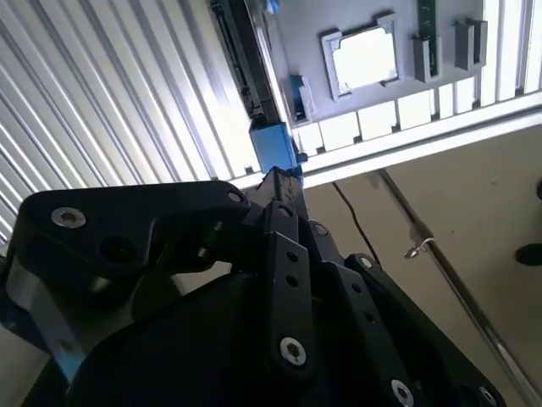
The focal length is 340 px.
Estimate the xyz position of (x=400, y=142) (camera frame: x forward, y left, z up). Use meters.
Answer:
(0.346, -0.135, 0.062)

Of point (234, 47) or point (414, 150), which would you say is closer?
point (234, 47)

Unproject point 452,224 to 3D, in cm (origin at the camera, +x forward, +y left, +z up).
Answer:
(139.3, -76.5, -9.4)

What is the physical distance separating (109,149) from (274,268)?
1.074 feet

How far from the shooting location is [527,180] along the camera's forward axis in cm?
128.0

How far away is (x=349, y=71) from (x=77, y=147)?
0.940 ft

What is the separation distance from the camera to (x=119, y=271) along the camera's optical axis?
6.7 centimetres

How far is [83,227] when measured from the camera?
0.072 metres

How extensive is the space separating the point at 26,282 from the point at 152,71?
0.284m

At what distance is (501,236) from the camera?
1.433 metres

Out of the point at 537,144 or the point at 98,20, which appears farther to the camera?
the point at 537,144

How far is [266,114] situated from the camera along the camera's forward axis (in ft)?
0.573

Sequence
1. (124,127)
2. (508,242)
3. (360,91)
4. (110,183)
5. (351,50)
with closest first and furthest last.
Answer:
(351,50), (360,91), (124,127), (110,183), (508,242)

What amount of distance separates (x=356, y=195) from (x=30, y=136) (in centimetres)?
113.5

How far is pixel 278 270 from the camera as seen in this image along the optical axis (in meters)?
0.085

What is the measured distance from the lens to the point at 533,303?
5.498 ft

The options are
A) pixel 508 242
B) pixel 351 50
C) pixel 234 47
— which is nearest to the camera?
pixel 234 47

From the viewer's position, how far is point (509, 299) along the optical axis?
5.451ft

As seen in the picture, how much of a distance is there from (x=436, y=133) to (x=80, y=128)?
1.196 feet

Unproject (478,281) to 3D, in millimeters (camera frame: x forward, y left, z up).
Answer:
(1591, -998, -384)

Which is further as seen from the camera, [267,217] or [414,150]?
[414,150]

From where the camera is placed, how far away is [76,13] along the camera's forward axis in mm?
284

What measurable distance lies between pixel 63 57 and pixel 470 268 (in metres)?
1.723
